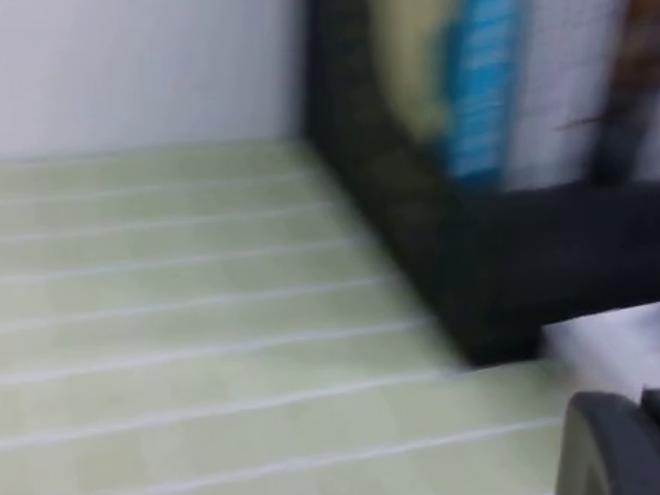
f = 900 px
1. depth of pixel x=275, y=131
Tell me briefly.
Somewhere near 26.6 inches.
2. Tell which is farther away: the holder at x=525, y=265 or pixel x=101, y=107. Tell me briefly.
Pixel x=101, y=107, it's more distant.
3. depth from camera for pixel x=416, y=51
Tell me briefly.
I'd say 17.8 inches.
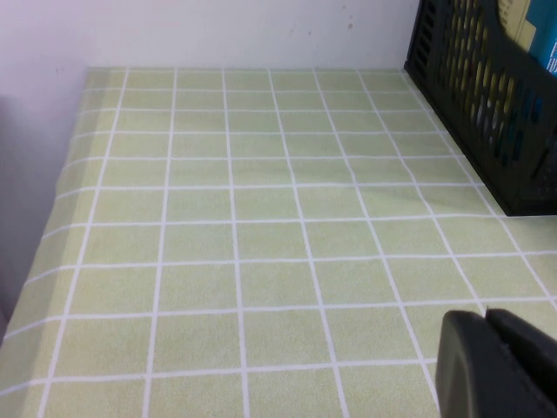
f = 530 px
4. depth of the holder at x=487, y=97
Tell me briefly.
Somewhere near 17.3 inches.
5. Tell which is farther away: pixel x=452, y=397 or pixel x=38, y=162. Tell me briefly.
Pixel x=38, y=162, it's more distant.
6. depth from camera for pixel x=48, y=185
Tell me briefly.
I'd say 25.4 inches.
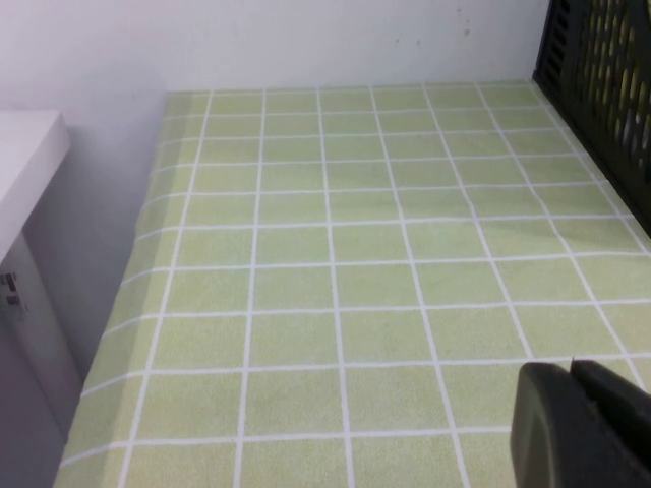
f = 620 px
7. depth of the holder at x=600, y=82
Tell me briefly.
Somewhere near 18.7 inches.
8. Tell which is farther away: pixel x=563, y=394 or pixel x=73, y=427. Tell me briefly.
Pixel x=73, y=427, it's more distant.
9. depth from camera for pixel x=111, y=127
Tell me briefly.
I'd say 23.7 inches.
